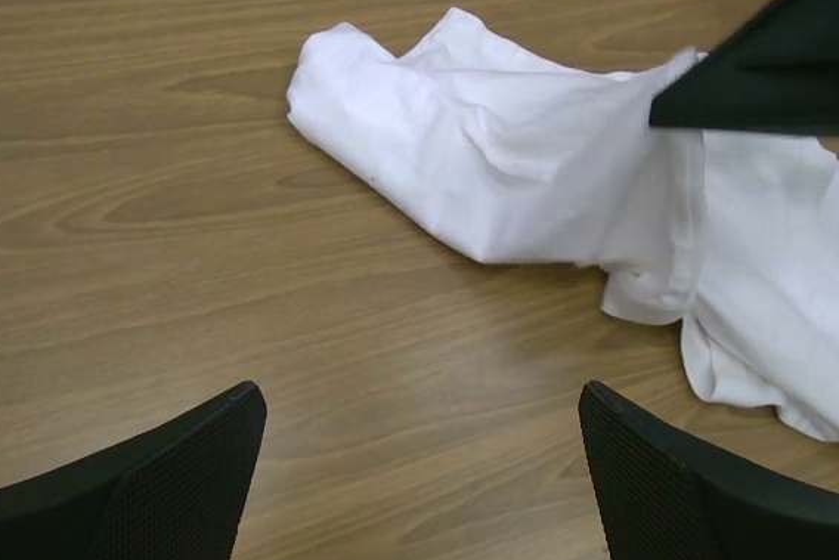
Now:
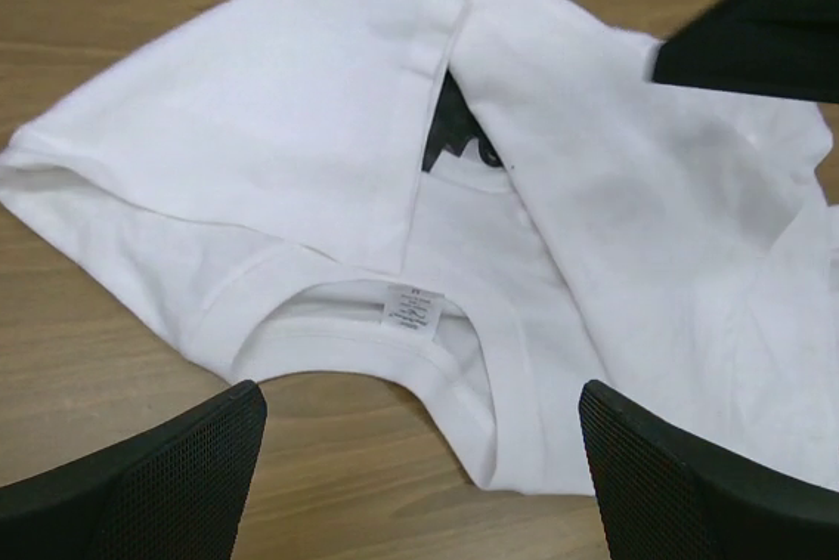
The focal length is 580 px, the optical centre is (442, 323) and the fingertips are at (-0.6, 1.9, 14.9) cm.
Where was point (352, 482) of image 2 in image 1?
[357, 513]
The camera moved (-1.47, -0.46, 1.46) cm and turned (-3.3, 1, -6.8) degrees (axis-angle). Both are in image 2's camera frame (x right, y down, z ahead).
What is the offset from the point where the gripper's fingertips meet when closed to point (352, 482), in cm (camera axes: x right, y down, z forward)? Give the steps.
Same point in image 1: (357, 513)
Lens distortion: small
Without the rotation = (357, 513) rotated by (3.3, -1, 6.8) degrees = (328, 465)
Parallax in x = 328 − 352 = -24 px
Pixels from centre = 328 − 442 = -114 px
Depth = (focal length × move right − pixels from centre × move ahead) / parallax = (580 × (-1.47) − (-114) × 1.46) / (-24) = (-852.6 − (-166.44)) / (-24) = -686.16 / (-24) = 28.6 cm
Right of the camera = (x − centre x) × depth / focal length = (352 − 442) × 28.6 / 580 = -4.4 cm
Down from the camera = (y − centre y) × depth / focal length = (482 − 323) × 28.6 / 580 = 7.8 cm
From the fingertips = (right, down, depth) − fingertips = (-4.4, 7.8, 28.6) − (-0.6, 1.9, 14.9) = (-3.8, 5.9, 13.7) cm
Between the fingers? no
